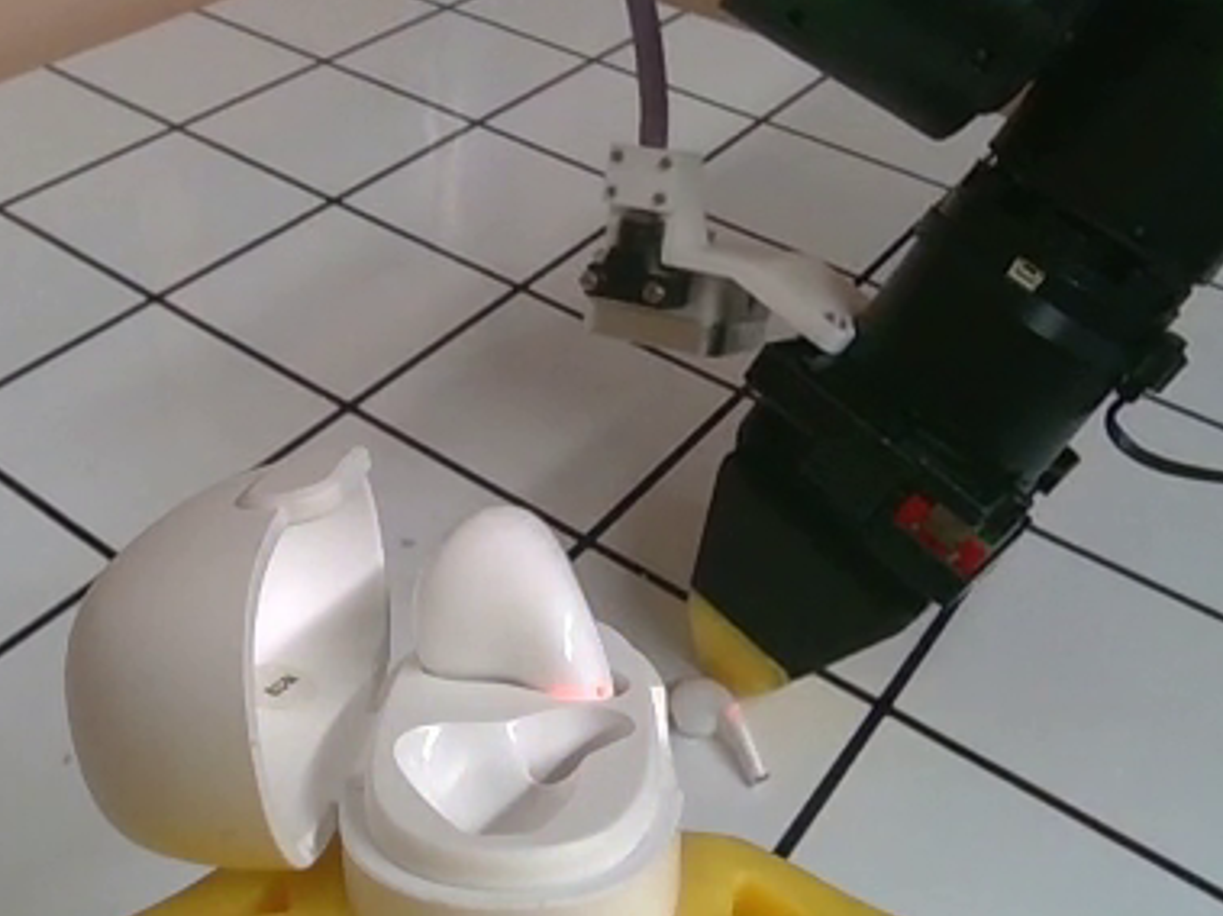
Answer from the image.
Could you tell me the width of the earbud at (505, 614)? Use mm. -> 12
Can you tell whether the lid at (227, 662) is broader than 43 millimetres? -> no
Estimate the true distance between the earbud at (505, 614) and the lid at (227, 662). Use mm. -> 20
What distance is the earbud at (505, 614) from the camera at? Use mm. -> 88
